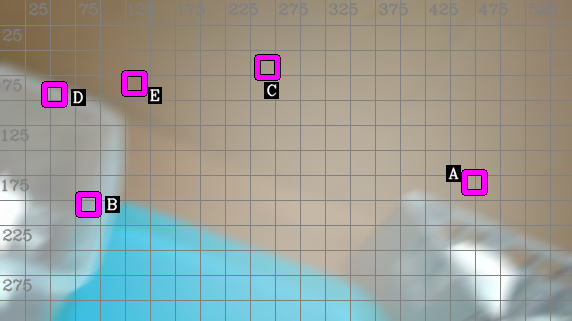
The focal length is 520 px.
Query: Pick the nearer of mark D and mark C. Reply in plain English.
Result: Going with mark D.
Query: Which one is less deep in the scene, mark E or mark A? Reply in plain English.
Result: Mark E.
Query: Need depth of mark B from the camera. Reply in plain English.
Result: The depth is 33 centimetres.
